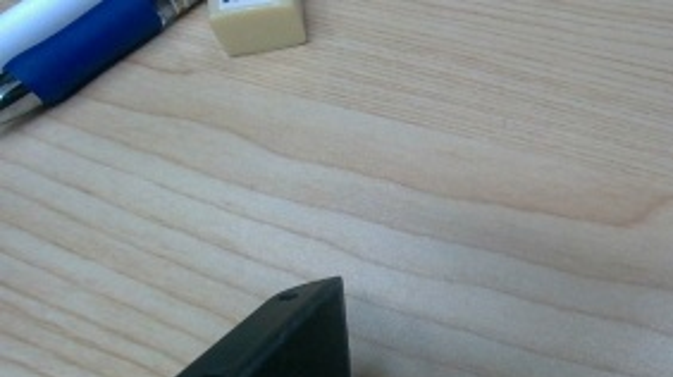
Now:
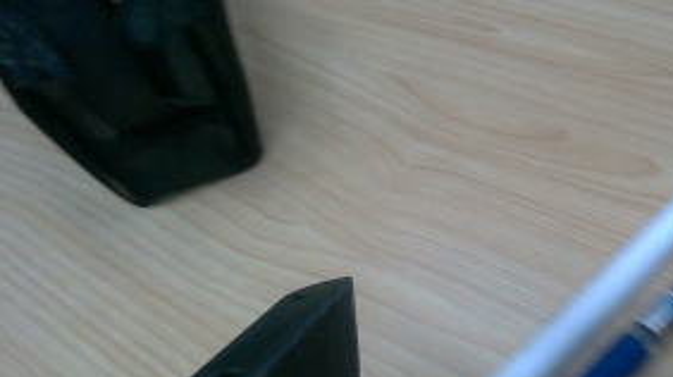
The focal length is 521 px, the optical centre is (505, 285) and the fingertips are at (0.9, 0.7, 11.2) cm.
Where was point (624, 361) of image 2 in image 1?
[127, 21]
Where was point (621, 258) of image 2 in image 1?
out of view
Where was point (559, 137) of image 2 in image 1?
out of view
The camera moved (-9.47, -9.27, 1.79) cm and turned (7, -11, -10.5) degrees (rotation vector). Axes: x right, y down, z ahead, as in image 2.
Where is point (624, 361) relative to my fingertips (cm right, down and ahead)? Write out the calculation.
In image 1: (127, 21)
Lens distortion: small
Corrected for the turn = (127, 21) rotated by (-7, 11, 10.5) degrees = (316, 72)
Disparity in x = 316 - 624 = -308 px
Pixels from centre = 316 - 505 = -189 px
Depth = (focal length * move right - pixels from centre * move ahead) / disparity = (521 * (-9.47) - (-189) * 1.79) / (-308) = (-4933.87 - (-338.31)) / (-308) = -4595.56 / (-308) = 14.9 cm
Right of the camera = (x - centre x) * depth / focal length = (624 - 505) * 14.9 / 521 = 3.4 cm
Down from the camera = (y - centre y) * depth / focal length = (361 - 285) * 14.9 / 521 = 2.2 cm
From the fingertips = (right, down, depth) - fingertips = (3.4, 2.2, 14.9) - (0.9, 0.7, 11.2) = (2.5, 1.5, 3.7) cm
Between the fingers? no
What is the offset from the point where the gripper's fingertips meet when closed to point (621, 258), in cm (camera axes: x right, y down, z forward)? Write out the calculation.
In image 1: out of view, so can't triangulate
Depth by eye ~ 16.7 cm
Right of the camera = (x - centre x) * depth / focal length = (621 - 505) * 16.7 / 521 = 3.7 cm
Down from the camera = (y - centre y) * depth / focal length = (258 - 285) * 16.7 / 521 = -0.9 cm
From the fingertips = (right, down, depth) - fingertips = (3.7, -0.9, 16.7) - (0.9, 0.7, 11.2) = (2.8, -1.6, 5.5) cm
Between the fingers? no
